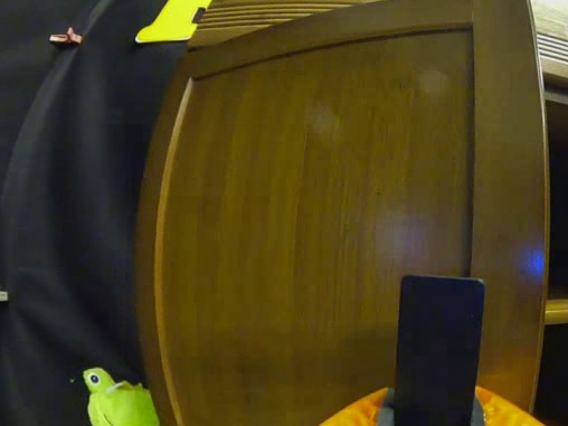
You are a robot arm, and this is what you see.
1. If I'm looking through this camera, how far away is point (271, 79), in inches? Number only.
8.5
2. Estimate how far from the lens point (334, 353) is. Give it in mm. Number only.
171
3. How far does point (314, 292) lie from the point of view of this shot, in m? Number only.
0.180
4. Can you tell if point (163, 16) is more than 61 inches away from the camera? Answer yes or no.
no
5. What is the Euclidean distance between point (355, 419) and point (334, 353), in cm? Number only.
6.5
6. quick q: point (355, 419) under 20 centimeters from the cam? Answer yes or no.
yes
